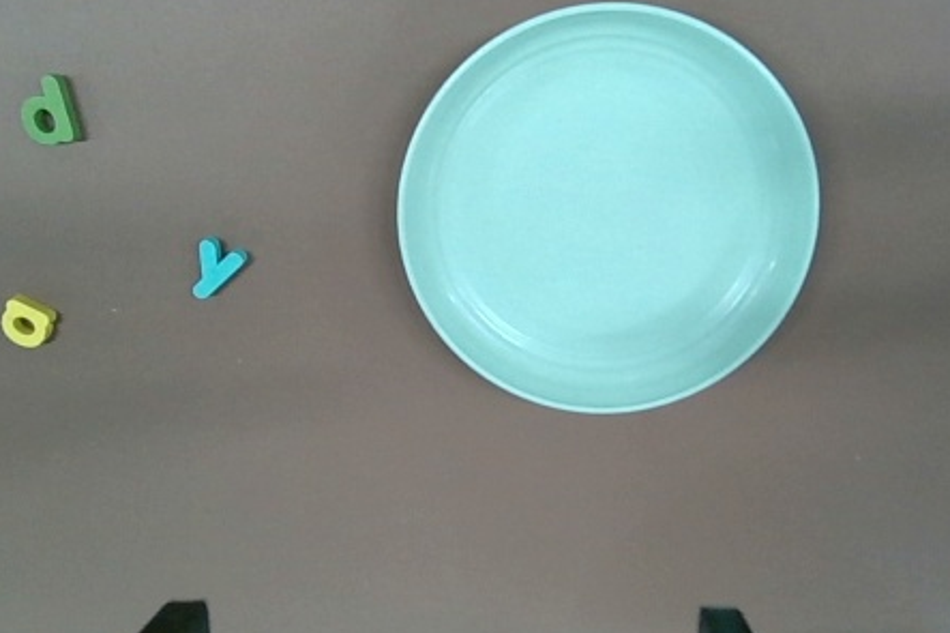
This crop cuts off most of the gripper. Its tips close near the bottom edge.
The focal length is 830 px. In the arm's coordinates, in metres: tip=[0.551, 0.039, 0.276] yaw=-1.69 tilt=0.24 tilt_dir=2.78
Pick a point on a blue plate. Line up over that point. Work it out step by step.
Blue plate: pixel (607, 213)
Where the gripper would land: (519, 256)
Gap right in the picture ~ 0.044 m
Gap up in the picture ~ 0.022 m
Picture right, in the arm's axes = (cos(yaw), sin(yaw)) = (cos(-1.69), sin(-1.69)) = (-0.119, -0.993)
Picture up, in the arm's axes = (-sin(yaw), cos(yaw)) = (0.993, -0.119)
Move = gap right * picture right + gap up * picture up = 0.044 * (-0.119, -0.993) + 0.022 * (0.993, -0.119) = (0.017, -0.046) m
New position = tip + move = (0.551, 0.039) + (0.017, -0.046) = (0.568, -0.007) m
Length of the move = sqrt(0.017**2 + (-0.046)**2) = 0.049 m
Lined up before moving (within 0.02 m)? 0.049 >= 0.02, so no
